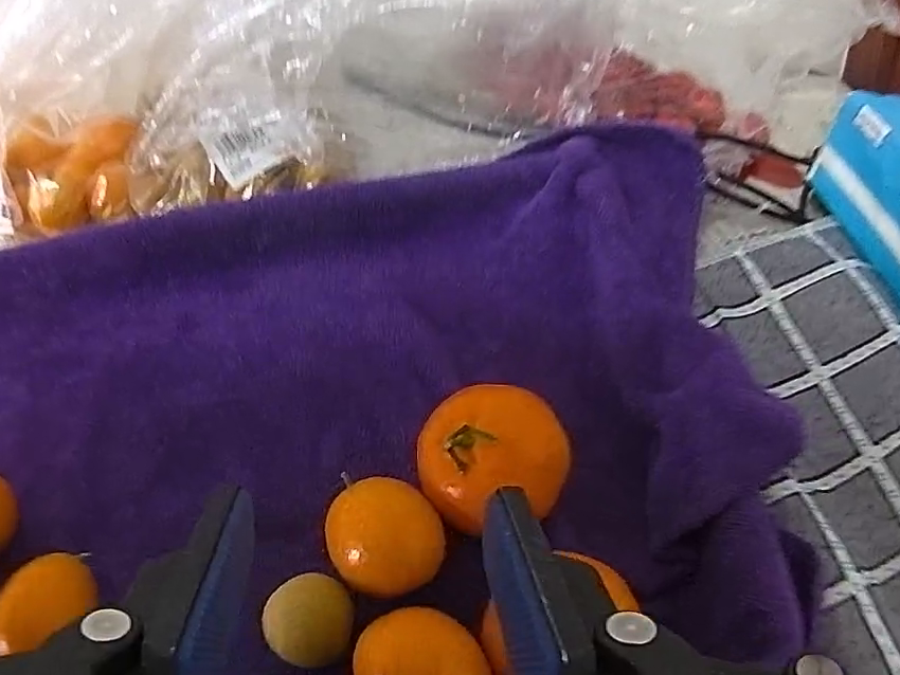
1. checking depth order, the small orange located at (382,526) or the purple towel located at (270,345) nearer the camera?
The small orange.
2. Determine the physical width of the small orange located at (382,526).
Roughly 3.0 centimetres.
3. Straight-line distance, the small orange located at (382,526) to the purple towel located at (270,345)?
Roughly 9.9 centimetres.
